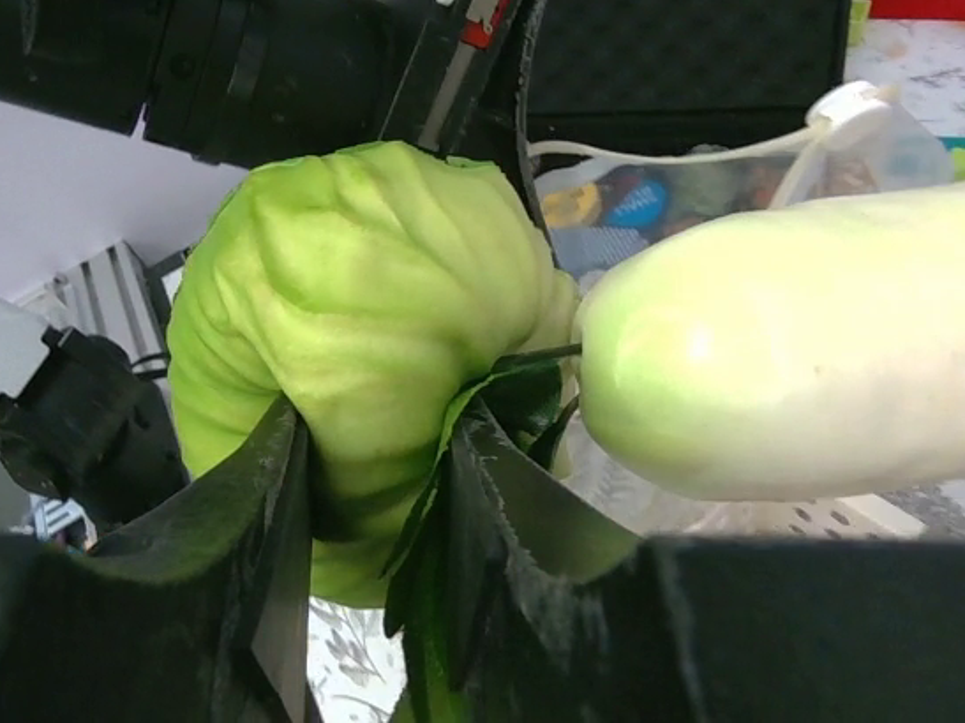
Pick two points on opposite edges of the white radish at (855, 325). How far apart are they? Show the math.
Actual size ≈ 5.2 cm
Opposite edges: (839, 198), (876, 490)
Size in pixels = √((876 − 839)² + (490 − 198)²) = 294 px
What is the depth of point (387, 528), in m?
0.128
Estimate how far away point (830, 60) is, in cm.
50.3
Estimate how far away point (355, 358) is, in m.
0.120
